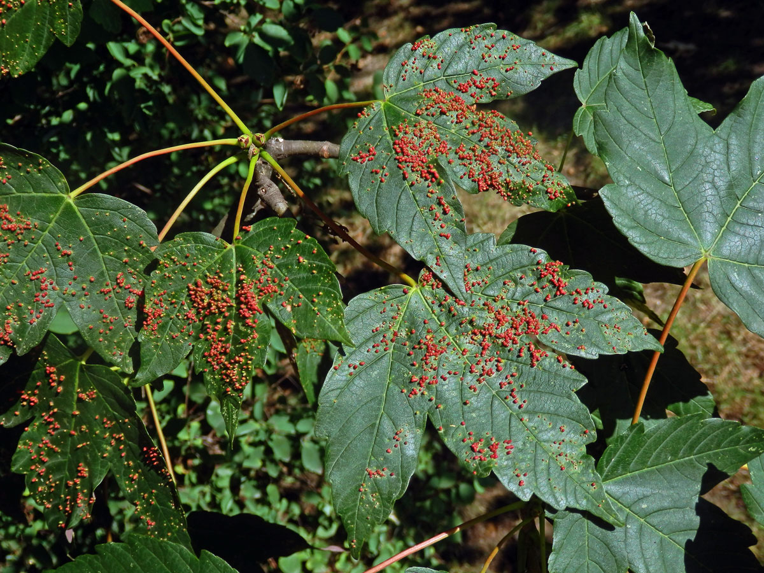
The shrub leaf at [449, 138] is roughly 0.079 m across.
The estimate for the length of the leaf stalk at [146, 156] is 0.064 m.
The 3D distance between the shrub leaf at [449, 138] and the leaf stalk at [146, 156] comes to 0.110 m.
